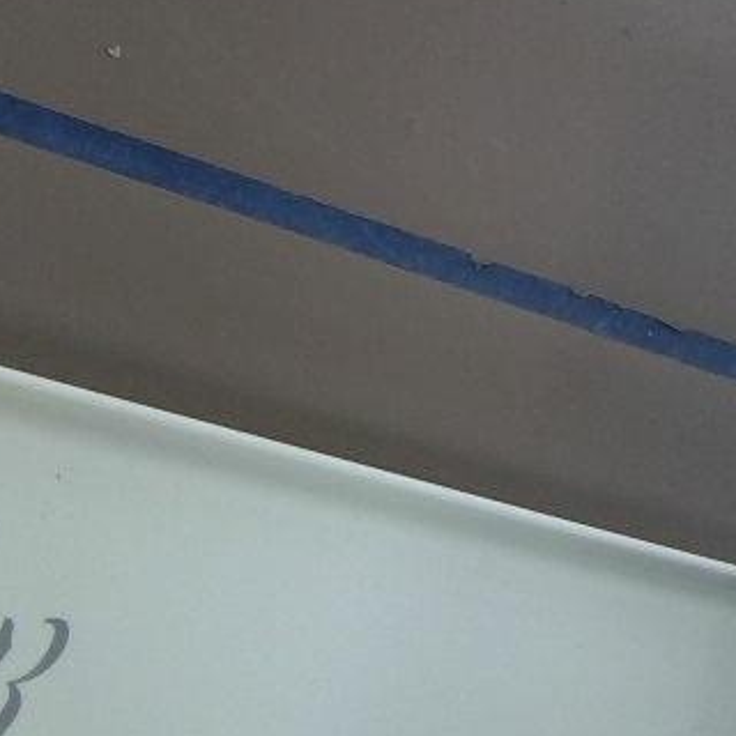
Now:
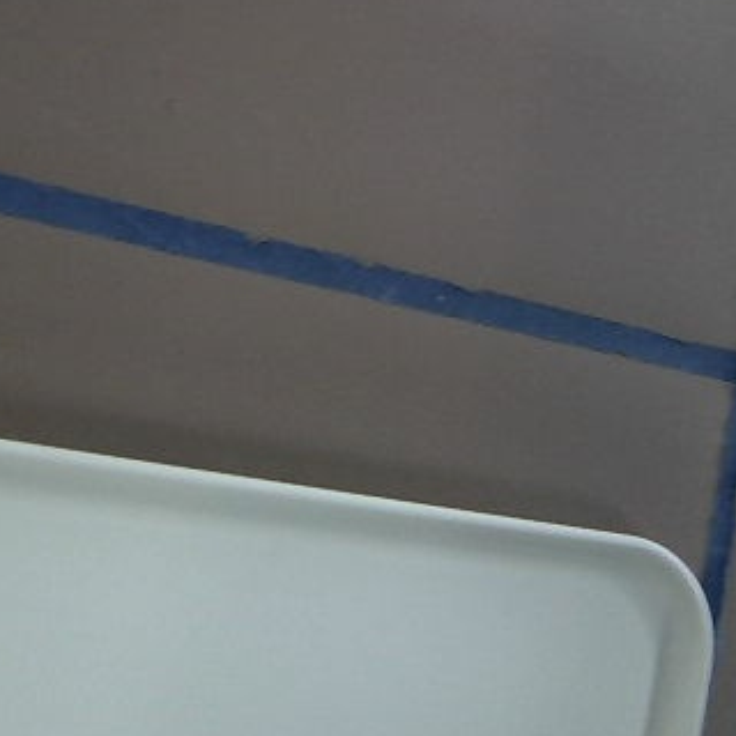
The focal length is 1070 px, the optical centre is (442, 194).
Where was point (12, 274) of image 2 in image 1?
[259, 277]
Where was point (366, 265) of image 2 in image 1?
[582, 295]
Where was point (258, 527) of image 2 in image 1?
[466, 543]
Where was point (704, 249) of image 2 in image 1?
out of view
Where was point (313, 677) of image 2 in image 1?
[507, 695]
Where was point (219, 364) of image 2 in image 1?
[440, 380]
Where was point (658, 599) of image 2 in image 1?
out of view
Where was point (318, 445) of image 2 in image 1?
[526, 467]
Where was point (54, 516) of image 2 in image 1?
[281, 512]
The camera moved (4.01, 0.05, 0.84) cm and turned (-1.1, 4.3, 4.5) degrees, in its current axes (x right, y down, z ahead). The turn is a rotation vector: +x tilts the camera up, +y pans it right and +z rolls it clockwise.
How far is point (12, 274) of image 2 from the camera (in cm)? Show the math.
Same point in image 1: (259, 277)
Lens distortion: small
Without the rotation = (259, 277) rotated by (1.1, -4.3, -4.5) degrees = (182, 275)
Shift in x = 182 - 12 = 170 px
Pixels from centre = 182 - 442 = -260 px
Depth = (focal length * move right - pixels from centre * move ahead) / shift = (1070 * 4.01 - (-260) * 0.84) / 170 = (4290.7 - (-218.4)) / 170 = 4509.1 / 170 = 26.5 cm
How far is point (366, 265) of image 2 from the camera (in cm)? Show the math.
Same point in image 1: (582, 295)
Lens distortion: small
Without the rotation = (582, 295) rotated by (1.1, -4.3, -4.5) degrees = (507, 266)
Shift in x = 507 - 366 = 141 px
Pixels from centre = 507 - 442 = 65 px
Depth = (focal length * move right - pixels from centre * move ahead) / shift = (1070 * 4.01 - 65 * 0.84) / 141 = (4290.7 - 54.6) / 141 = 4236.1 / 141 = 30.0 cm
